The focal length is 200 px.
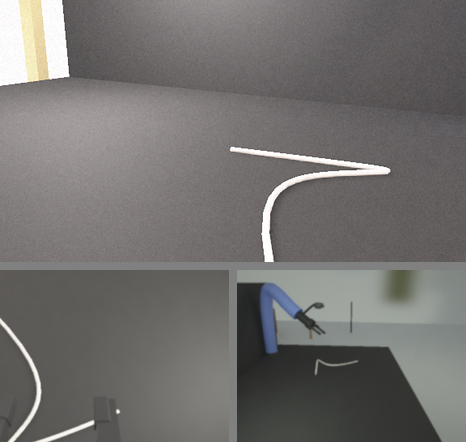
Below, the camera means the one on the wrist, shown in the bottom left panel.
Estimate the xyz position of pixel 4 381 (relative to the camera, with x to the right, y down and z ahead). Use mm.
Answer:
(-189, 48, 310)

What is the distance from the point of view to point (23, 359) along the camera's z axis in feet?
1.090

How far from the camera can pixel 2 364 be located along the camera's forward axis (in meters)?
0.317

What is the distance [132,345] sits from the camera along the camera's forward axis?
40.8 cm

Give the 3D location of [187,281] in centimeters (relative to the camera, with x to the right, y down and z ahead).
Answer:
(21.9, -20.9, 53.1)

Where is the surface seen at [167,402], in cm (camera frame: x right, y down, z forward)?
(10.8, 9.5, 39.4)

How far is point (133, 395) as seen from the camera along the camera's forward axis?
0.377 meters

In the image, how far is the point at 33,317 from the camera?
0.361m

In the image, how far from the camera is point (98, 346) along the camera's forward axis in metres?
0.385

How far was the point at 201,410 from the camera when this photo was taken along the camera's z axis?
1.354ft

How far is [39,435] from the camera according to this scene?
303mm

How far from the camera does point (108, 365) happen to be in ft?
1.245
